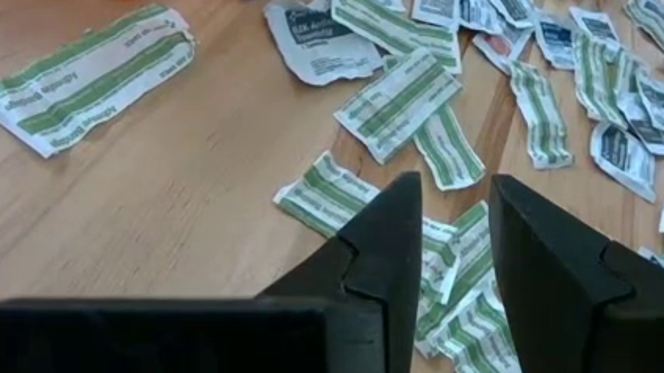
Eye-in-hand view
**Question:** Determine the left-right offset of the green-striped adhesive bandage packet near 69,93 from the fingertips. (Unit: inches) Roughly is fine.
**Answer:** Left by 6 inches.

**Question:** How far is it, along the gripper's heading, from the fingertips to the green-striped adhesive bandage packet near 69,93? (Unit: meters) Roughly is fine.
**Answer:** About 0.09 meters.

